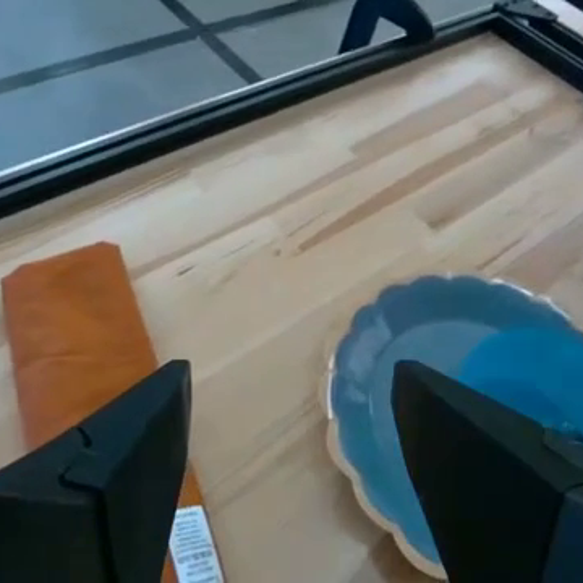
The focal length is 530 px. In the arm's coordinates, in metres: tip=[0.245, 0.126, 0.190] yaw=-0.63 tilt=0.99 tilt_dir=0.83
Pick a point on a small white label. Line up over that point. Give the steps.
Small white label: pixel (191, 544)
Going straight down, the gripper lands at: (219, 555)
Offset right in the picture ≈ -0.014 m
Offset up in the picture ≈ 0.004 m
Picture right, in the arm's axes = (cos(yaw), sin(yaw)) = (cos(-0.63), sin(-0.63)) = (0.808, -0.589)
Picture up, in the arm's axes = (-sin(yaw), cos(yaw)) = (0.589, 0.808)
Move = offset right * picture right + offset up * picture up = -0.014 * (0.808, -0.589) + 0.004 * (0.589, 0.808) = (-0.009, 0.011) m
Target = tip + move = (0.245, 0.126) + (-0.009, 0.011) = (0.236, 0.137) m
Length of the move = sqrt((-0.009)^2 + 0.011^2) = 0.014 m
Already lined up (within 0.02 m)? 0.014 < 0.02, so yes
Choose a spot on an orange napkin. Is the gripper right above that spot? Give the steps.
Orange napkin: pixel (80, 340)
Going straight down, the gripper lands at: (219, 555)
Offset right in the picture ≈ -0.086 m
Offset up in the picture ≈ 0.112 m
Picture right, in the arm's axes = (cos(yaw), sin(yaw)) = (cos(-0.63), sin(-0.63)) = (0.808, -0.589)
Picture up, in the arm's axes = (-sin(yaw), cos(yaw)) = (0.589, 0.808)
Move = offset right * picture right + offset up * picture up = -0.086 * (0.808, -0.589) + 0.112 * (0.589, 0.808) = (-0.004, 0.141) m
Target = tip + move = (0.245, 0.126) + (-0.004, 0.141) = (0.241, 0.267) m
Length of the move = sqrt((-0.004)^2 + 0.141^2) = 0.141 m
Lined up (within 0.02 m)? 0.141 >= 0.02, so no
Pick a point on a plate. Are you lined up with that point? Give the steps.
Plate: pixel (436, 318)
Going straight down, the gripper lands at: (219, 555)
Offset right in the picture ≈ 0.152 m
Offset up in the picture ≈ 0.162 m
Picture right, in the arm's axes = (cos(yaw), sin(yaw)) = (cos(-0.63), sin(-0.63)) = (0.808, -0.589)
Picture up, in the arm's axes = (-sin(yaw), cos(yaw)) = (0.589, 0.808)
Move = offset right * picture right + offset up * picture up = 0.152 * (0.808, -0.589) + 0.162 * (0.589, 0.808) = (0.218, 0.041) m
Target = tip + move = (0.245, 0.126) + (0.218, 0.041) = (0.463, 0.167) m
Length of the move = sqrt(0.218^2 + 0.041^2) = 0.222 m
Lined up (within 0.02 m)? 0.222 >= 0.02, so no
